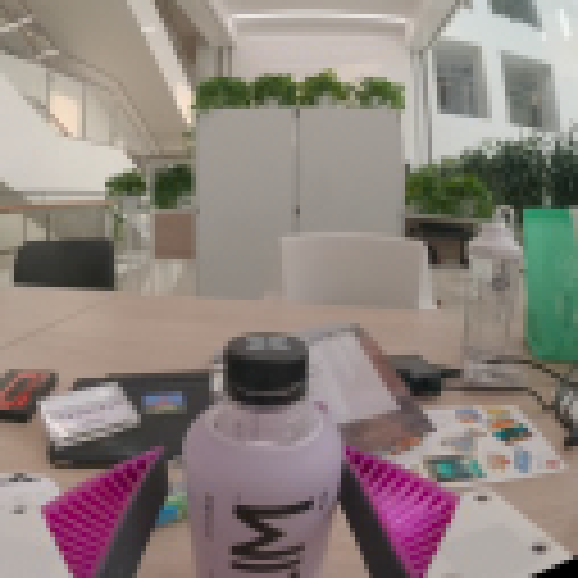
- Looking at this photo, what's the depth of the black chair near (61, 261), in cm?
- 135 centimeters
- the depth at the spot at pixel (393, 65), in cm?
- 720 centimeters
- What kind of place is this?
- It looks like a bright, modern indoor space with tables, chairs and green plants.
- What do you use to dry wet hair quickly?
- A hair dryer
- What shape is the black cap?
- A short cylinder
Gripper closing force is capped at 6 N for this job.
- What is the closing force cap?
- The closing force is capped at 6 N.
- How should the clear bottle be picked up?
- Grip it gently around its body and keep it upright, clear of the nearby cables.
- Tell me the distance from the viewpoint to the spot near (575, 279). Answer in cm.
- 53 centimeters
